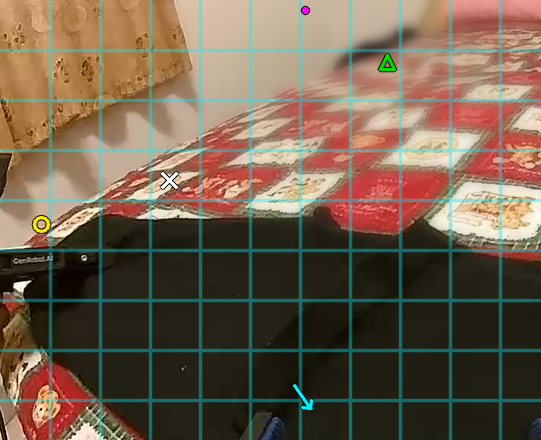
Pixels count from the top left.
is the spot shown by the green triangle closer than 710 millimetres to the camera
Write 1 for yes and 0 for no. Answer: 0
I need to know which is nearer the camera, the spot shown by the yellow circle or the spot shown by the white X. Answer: spot shown by the white X
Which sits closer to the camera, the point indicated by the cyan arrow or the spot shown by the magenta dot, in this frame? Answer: point indicated by the cyan arrow
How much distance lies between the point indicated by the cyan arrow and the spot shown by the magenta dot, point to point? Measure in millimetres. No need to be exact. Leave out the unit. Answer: 2208
